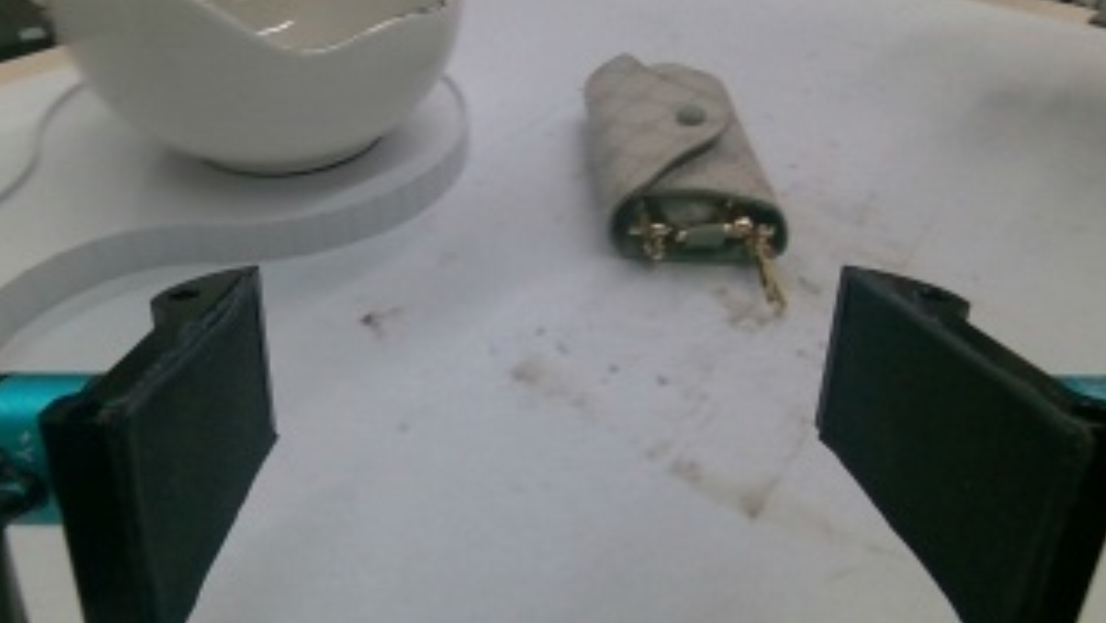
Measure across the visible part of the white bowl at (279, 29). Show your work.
Real size ≈ 12.2 cm
Opposite edges: (57, 29), (456, 29)
Apparent size = 456 − 57 = 399 px
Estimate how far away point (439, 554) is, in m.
0.17
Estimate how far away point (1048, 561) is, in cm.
6.9
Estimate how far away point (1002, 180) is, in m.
0.32
